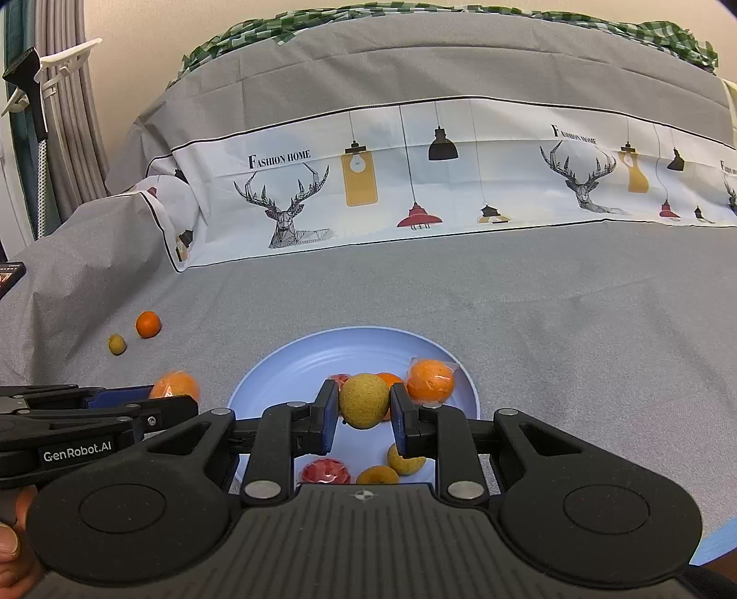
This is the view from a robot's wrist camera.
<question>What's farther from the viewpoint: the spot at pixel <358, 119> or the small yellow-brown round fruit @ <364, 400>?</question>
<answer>The spot at pixel <358, 119>.</answer>
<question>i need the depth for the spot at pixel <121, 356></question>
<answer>38.5 centimetres.</answer>
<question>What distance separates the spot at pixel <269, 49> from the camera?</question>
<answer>56.2 centimetres.</answer>
